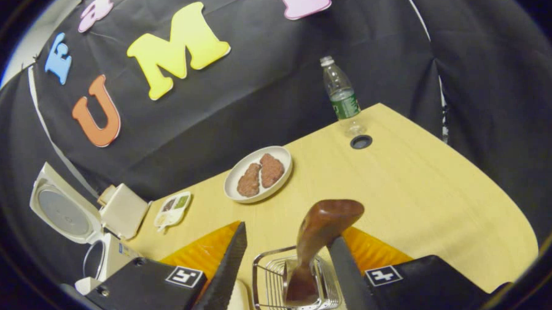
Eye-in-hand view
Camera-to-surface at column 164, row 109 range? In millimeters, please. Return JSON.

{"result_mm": 629}

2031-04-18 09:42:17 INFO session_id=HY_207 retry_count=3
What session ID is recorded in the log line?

The recorded session ID is HY_207.

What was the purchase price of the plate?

The photo cannot tell that.

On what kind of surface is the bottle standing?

A light wood-coloured tabletop

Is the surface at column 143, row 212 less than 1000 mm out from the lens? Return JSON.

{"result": true}

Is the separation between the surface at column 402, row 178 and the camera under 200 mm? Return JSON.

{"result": false}

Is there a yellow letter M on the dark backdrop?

Yes, there is.

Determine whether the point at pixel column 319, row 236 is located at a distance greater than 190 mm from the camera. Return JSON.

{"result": false}

